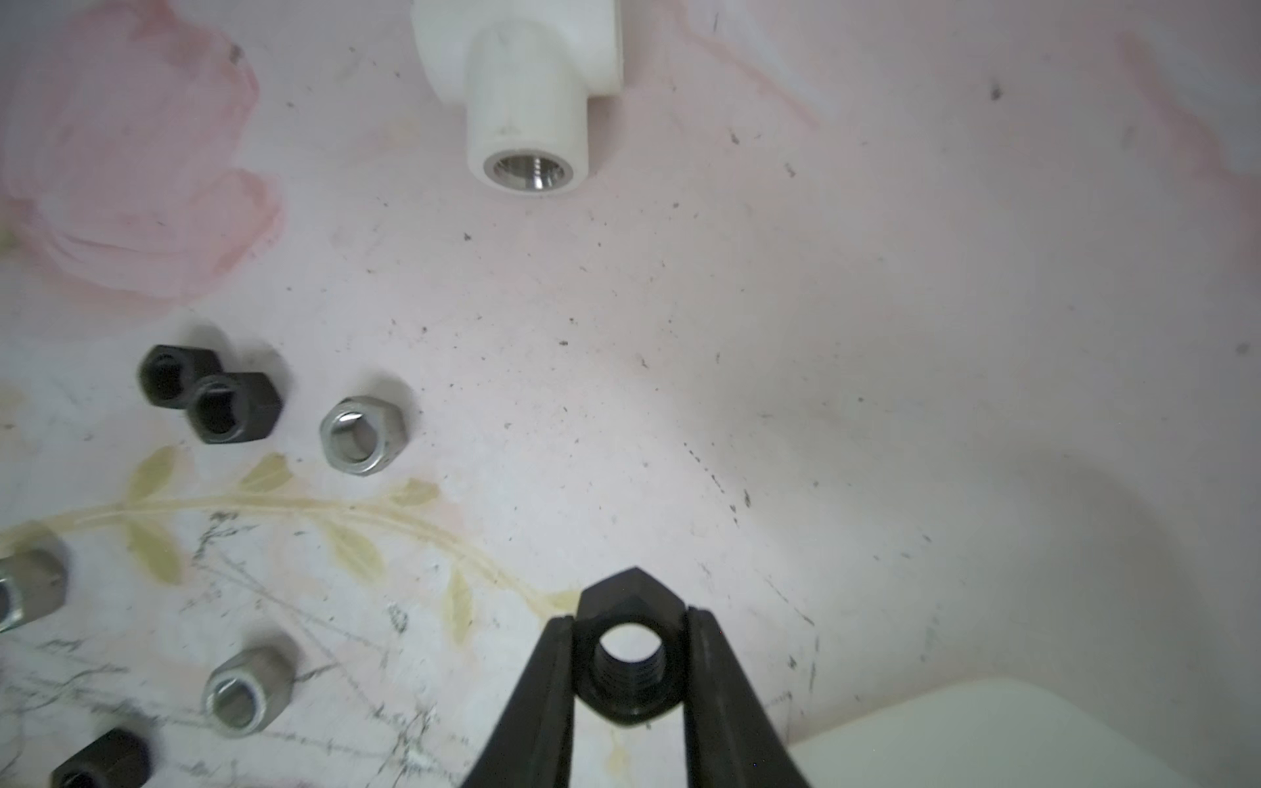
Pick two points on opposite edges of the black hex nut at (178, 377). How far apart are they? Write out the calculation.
Physical size ~ 2.1 cm
Opposite edges: (177, 408), (181, 346)
Apparent size = sqrt((181 - 177)**2 + (408 - 346)**2) = 62 px
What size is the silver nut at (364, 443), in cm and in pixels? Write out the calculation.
Physical size ~ 2.6 cm
Opposite edges: (358, 397), (369, 474)
Apparent size = sqrt((369 - 358)**2 + (474 - 397)**2) = 78 px
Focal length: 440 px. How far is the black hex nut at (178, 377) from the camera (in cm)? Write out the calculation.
Depth = focal length * physical size / apparent size = 440 * 2.1 / 62 = 14.9 cm
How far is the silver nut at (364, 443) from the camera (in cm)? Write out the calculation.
Depth = focal length * physical size / apparent size = 440 * 2.6 / 78 = 14.7 cm
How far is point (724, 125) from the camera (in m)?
0.165
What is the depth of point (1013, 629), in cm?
16.0
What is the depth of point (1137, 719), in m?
0.156
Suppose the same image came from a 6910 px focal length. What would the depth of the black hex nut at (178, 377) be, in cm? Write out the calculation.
Depth = focal length * physical size / apparent size = 6910 * 2.1 / 62 = 234.0 cm
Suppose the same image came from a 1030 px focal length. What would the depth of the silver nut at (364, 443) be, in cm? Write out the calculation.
Depth = focal length * physical size / apparent size = 1030 * 2.6 / 78 = 34.3 cm
